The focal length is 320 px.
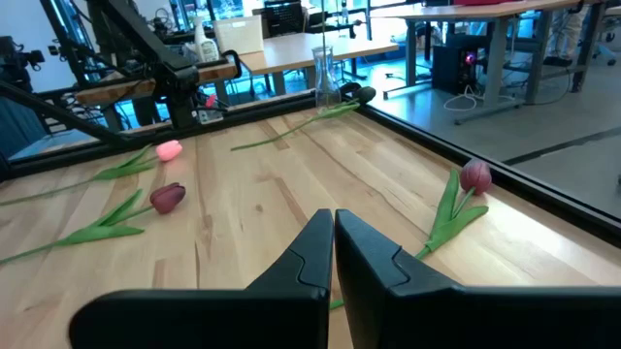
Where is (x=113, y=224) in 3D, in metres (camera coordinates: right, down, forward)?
(-0.259, 0.070, 0.415)

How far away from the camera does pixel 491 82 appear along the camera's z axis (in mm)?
2662

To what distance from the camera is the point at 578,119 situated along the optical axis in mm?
2429

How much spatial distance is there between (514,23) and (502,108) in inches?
27.98

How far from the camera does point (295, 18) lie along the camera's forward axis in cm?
343.4

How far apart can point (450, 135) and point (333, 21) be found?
104.99 inches

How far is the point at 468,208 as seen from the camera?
0.346 m

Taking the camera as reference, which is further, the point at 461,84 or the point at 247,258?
the point at 461,84

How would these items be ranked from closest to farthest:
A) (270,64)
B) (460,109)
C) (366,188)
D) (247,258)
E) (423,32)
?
(247,258)
(366,188)
(270,64)
(460,109)
(423,32)

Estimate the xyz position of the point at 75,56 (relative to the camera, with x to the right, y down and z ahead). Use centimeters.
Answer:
(-119.6, -58.7, 159.9)

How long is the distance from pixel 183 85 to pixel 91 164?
0.247 metres

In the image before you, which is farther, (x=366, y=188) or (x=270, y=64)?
(x=270, y=64)

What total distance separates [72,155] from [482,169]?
757 millimetres

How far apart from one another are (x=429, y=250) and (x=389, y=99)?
11.517 ft

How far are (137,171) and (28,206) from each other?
16.6 centimetres

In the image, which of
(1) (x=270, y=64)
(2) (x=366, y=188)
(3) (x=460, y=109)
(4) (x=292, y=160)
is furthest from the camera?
(3) (x=460, y=109)

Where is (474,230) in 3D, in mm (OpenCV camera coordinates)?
(169, 60, 319)

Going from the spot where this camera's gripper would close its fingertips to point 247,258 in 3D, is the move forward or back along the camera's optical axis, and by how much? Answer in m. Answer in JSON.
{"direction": "forward", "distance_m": 0.220}

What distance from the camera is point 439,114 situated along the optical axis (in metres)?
2.937

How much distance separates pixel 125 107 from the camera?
1792 mm

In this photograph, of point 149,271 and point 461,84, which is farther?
point 461,84

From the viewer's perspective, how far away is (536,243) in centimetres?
29.0

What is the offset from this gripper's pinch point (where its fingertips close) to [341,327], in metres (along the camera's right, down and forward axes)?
(0.015, 0.103, 0.135)

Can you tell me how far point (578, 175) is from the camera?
178.4 centimetres

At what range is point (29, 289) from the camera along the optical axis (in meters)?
0.329

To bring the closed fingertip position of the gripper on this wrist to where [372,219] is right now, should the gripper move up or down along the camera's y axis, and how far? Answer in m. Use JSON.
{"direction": "down", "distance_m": 0.036}

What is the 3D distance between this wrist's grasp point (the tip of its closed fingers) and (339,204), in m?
0.288
